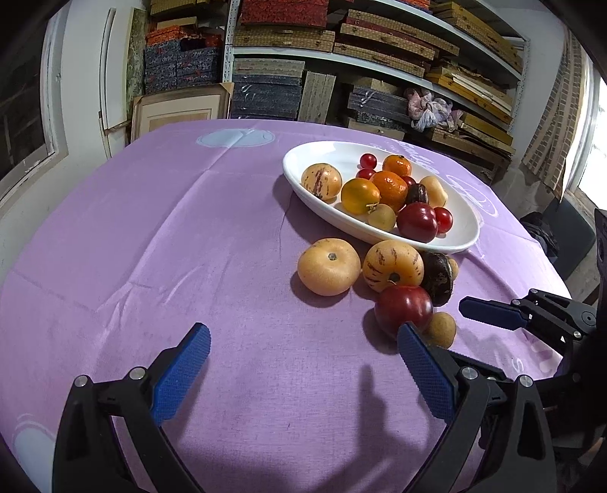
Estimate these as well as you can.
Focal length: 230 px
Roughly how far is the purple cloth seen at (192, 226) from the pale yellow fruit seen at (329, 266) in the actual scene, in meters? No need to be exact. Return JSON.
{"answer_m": 0.14}
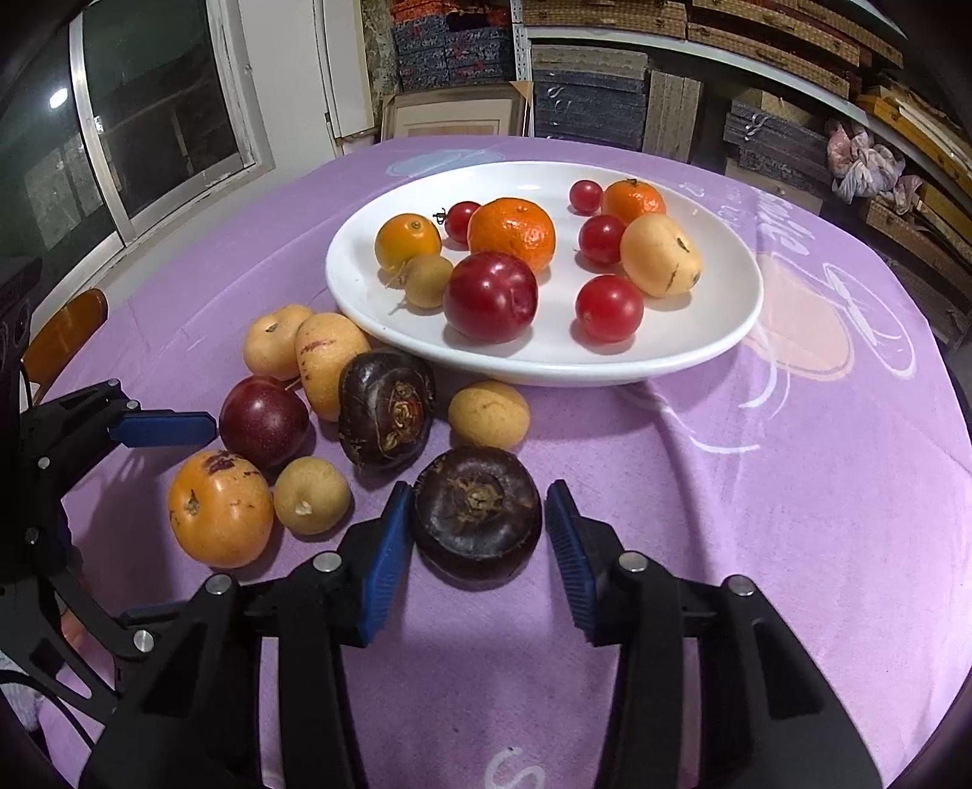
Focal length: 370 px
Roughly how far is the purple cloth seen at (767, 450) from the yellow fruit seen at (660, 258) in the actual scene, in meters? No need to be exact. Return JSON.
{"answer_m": 0.11}
